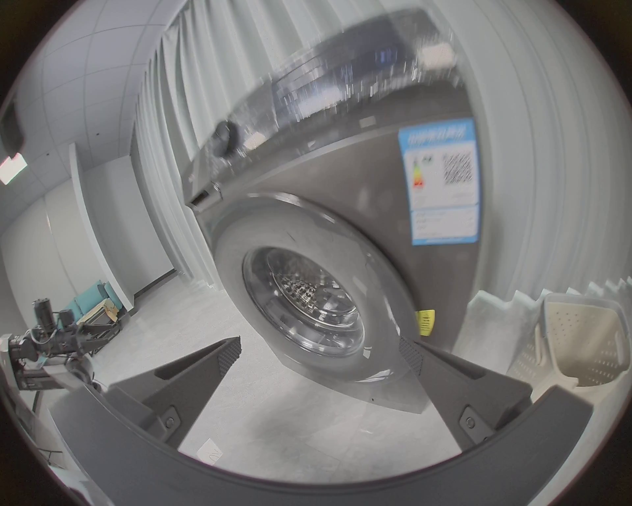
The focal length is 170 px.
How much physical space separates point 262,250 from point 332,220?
7.76 inches

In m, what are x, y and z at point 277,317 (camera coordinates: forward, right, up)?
(0.475, -0.114, -0.190)

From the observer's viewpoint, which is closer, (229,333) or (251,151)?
(251,151)

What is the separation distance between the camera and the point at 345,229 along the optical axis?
210 mm

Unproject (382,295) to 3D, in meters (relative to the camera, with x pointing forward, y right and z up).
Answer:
(0.227, 0.093, -0.060)

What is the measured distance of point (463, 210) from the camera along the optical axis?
0.129 m

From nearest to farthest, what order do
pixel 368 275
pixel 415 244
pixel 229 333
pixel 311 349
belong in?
pixel 415 244 → pixel 368 275 → pixel 311 349 → pixel 229 333

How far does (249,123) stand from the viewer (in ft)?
0.630

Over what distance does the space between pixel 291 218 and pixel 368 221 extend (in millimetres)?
113

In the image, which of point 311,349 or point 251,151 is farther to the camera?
point 311,349

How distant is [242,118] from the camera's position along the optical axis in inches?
7.70

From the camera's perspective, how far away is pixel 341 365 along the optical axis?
1.276ft

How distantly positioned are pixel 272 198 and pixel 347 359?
38.5 cm

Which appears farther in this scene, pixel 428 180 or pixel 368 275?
pixel 368 275

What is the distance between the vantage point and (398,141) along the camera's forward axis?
13.0 cm

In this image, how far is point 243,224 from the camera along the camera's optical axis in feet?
1.012

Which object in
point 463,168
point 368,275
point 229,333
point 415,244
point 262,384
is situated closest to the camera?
point 463,168

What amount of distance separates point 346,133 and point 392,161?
0.175 feet

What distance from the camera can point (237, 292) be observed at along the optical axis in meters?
0.448

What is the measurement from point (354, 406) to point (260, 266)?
1.922 feet

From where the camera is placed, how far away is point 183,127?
85.1 centimetres

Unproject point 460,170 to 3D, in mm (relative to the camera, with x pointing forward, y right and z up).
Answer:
(115, 128, 73)

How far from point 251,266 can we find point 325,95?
1.187ft
